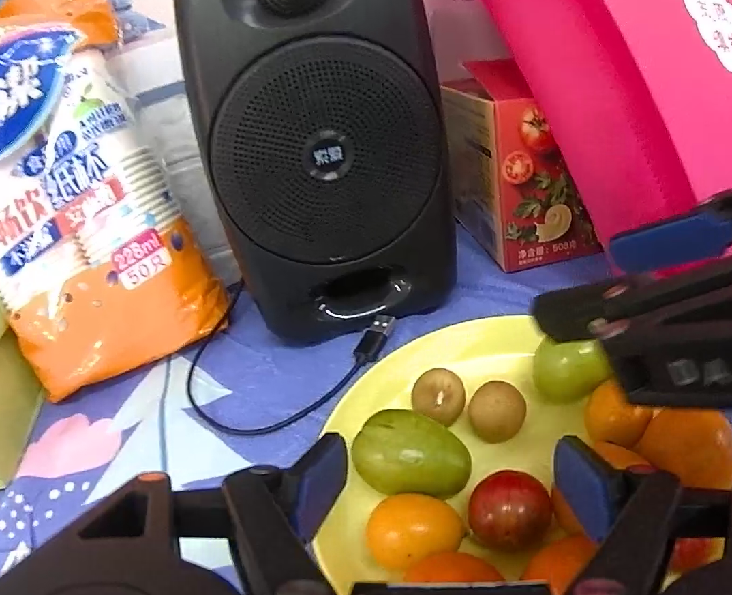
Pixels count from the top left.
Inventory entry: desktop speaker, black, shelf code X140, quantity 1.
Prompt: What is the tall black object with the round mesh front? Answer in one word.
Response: Speaker

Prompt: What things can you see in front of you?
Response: I can see a black speaker with a USB cable, a pack of paper cups, a box with tomatoes pictured on it, something bright pink, and a yellow plate of assorted fruit.

Prompt: Given the yellow plate located at (x=484, y=342) and the red fruit located at (x=510, y=512), return the one farther from the camera.
Response: the yellow plate

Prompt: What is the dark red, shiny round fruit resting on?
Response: A yellow plate

Prompt: distance camera the pink bag located at (x=690, y=21)
Response: about 7.8 in

Prompt: camera to the red tomato box located at (x=519, y=171) longer than camera to point (x=390, y=15)?
Response: yes

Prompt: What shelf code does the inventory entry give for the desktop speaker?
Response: The shelf code for the desktop speaker is X140.

Prompt: How far is the black speaker located at (x=320, y=129) from me, looking through this camera?
Response: about 9.3 in

